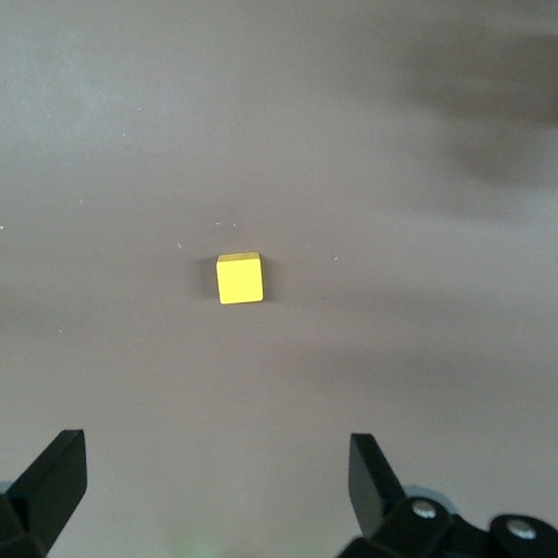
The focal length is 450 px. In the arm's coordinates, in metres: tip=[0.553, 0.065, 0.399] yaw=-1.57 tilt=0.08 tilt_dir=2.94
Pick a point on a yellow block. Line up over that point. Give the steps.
Yellow block: at (240, 270)
Going straight down, the gripper lands at: (244, 272)
Offset right in the image ≈ -0.005 m
Offset up in the image ≈ 0.003 m
Image right, in the arm's axes = (cos(yaw), sin(yaw)) = (cos(-1.57), sin(-1.57)) = (0.001, -1.000)
Image up, in the arm's axes = (-sin(yaw), cos(yaw)) = (1.000, 0.001)
Move = offset right · image right + offset up · image up = -0.005 · (0.001, -1.000) + 0.003 · (1.000, 0.001) = (0.003, 0.005) m
New position = tip + move = (0.553, 0.065) + (0.003, 0.005) = (0.556, 0.070) m
Length of the move = √(0.003² + 0.005²) = 0.006 m
Lined up before the move (within 0.02 m)? 0.006 < 0.02, so yes
